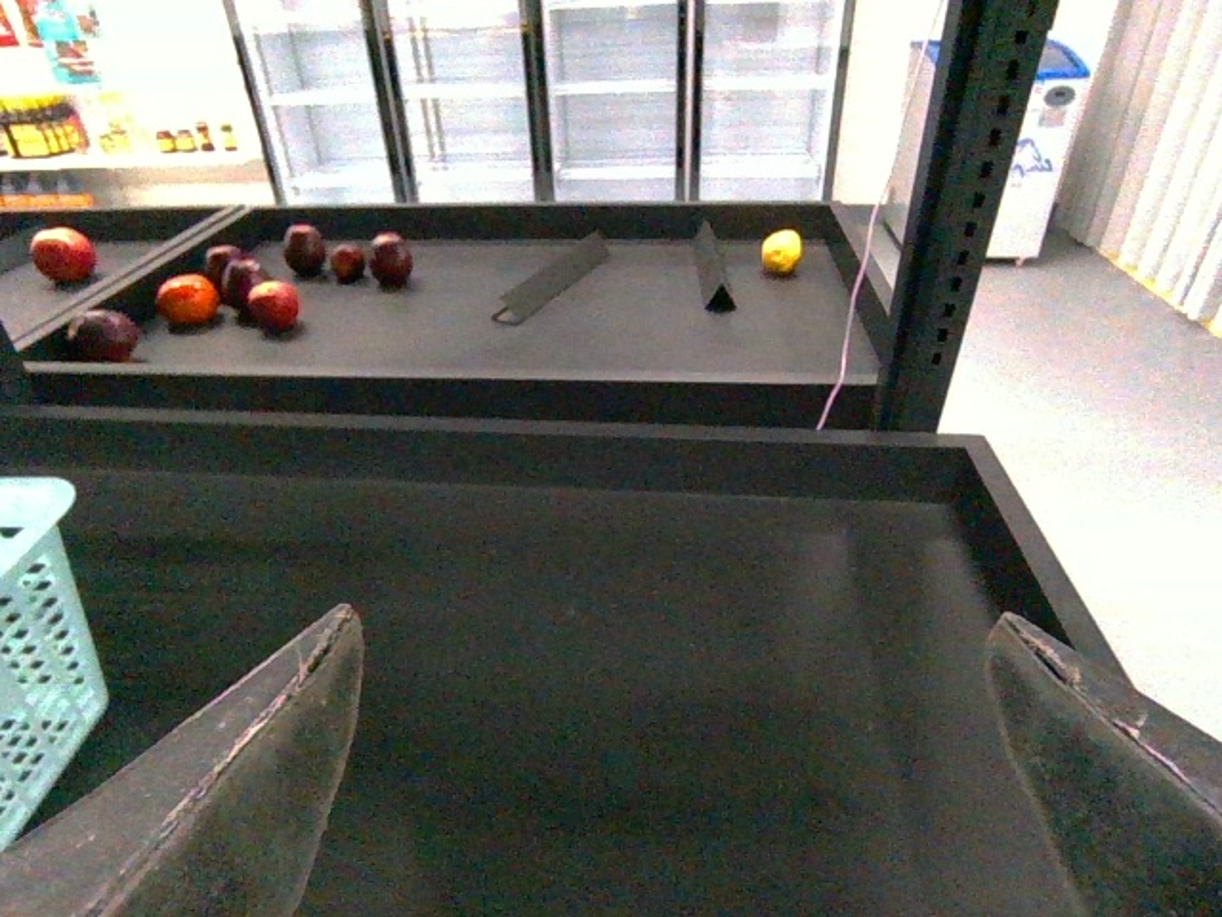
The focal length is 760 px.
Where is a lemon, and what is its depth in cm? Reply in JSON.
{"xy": [781, 251], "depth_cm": 129.6}
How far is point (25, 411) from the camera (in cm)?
86.3
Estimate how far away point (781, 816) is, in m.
0.506
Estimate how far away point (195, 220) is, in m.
1.588
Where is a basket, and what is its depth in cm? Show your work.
Pixel: (39, 640)
Edge pixels: (54, 478), (54, 782)
Span in the image = 782 − 478 = 304 px
True span ≈ 21.0 cm
Distance = focal length × true span ÷ span in the image = 760 × 21.0 ÷ 304 = 52.5 cm
